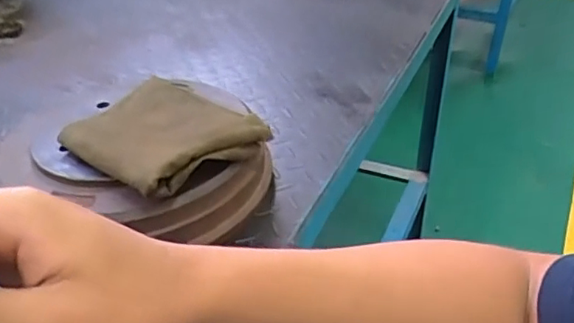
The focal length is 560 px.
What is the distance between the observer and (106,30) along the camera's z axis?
3.128 feet

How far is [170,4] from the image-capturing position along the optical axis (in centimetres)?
102.3

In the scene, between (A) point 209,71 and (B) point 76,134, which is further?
(A) point 209,71

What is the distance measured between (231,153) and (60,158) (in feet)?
0.51

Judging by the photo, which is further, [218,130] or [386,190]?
[386,190]

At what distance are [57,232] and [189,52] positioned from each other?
665 millimetres

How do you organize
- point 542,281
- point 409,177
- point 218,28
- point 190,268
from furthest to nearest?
1. point 409,177
2. point 218,28
3. point 542,281
4. point 190,268

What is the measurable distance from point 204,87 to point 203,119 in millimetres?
131

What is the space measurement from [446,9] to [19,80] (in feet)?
2.23

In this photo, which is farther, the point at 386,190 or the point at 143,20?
the point at 386,190

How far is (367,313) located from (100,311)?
15.1 centimetres

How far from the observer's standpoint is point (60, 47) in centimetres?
89.6

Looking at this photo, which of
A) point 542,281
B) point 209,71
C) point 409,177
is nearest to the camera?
point 542,281

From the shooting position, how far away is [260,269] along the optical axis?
29.2 cm

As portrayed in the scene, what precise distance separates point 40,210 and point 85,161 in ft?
0.87

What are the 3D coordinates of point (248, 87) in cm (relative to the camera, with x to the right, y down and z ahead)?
(-5.1, -9.8, 74.9)

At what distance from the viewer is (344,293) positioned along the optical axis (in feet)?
1.01

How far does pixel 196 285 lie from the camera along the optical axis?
0.873 feet

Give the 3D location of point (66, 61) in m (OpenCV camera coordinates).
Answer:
(-0.328, -0.149, 0.840)

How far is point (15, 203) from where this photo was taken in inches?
8.87

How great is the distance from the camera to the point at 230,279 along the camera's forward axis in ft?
0.91

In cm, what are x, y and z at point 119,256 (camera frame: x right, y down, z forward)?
(-7.4, 4.2, 24.9)

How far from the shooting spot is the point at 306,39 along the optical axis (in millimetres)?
822
